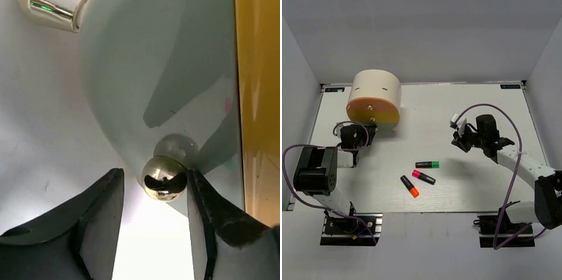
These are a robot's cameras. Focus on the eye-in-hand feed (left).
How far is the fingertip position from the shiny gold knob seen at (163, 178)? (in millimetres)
12 mm
